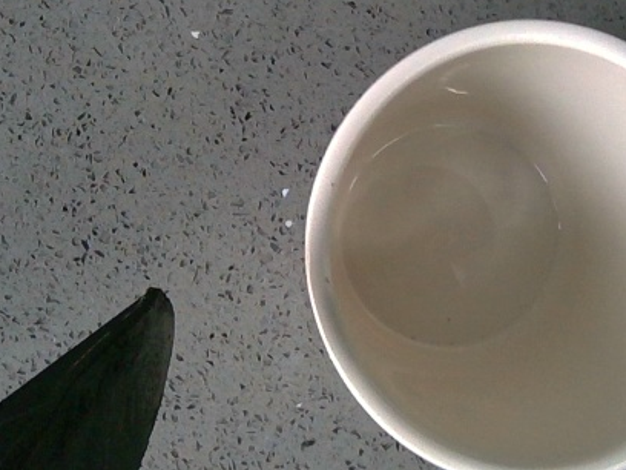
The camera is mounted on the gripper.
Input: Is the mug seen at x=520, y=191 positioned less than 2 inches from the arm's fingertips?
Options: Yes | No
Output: No
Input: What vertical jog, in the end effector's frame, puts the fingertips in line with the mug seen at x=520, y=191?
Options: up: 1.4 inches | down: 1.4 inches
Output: down: 1.4 inches
